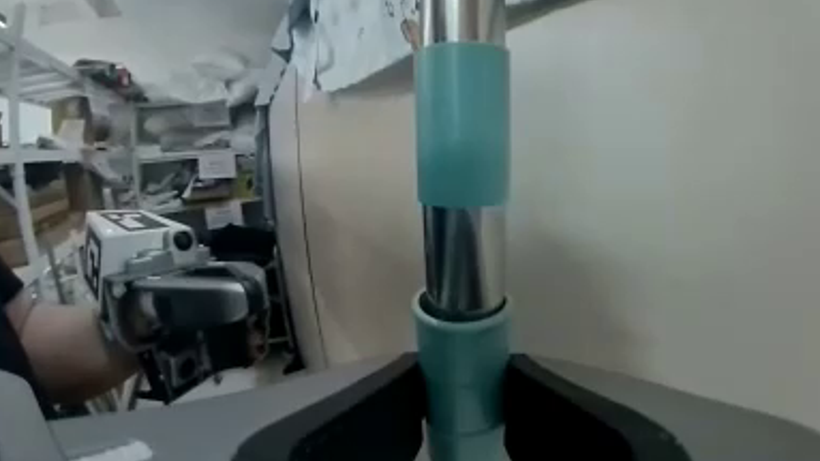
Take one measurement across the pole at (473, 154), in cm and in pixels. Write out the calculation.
Physical size ≈ 2.7 cm
Edge pixels: (418, 154), (508, 154)
Size in pixels = 508 − 418 = 90 px
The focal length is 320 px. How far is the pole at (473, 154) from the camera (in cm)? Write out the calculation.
Distance = focal length × physical size ÷ size in pixels = 320 × 2.7 ÷ 90 = 9.6 cm
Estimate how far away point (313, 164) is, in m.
0.785
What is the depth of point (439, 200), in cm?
9.5
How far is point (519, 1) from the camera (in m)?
0.169
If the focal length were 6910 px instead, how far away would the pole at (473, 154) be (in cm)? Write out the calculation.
Distance = focal length × physical size ÷ size in pixels = 6910 × 2.7 ÷ 90 = 207.3 cm
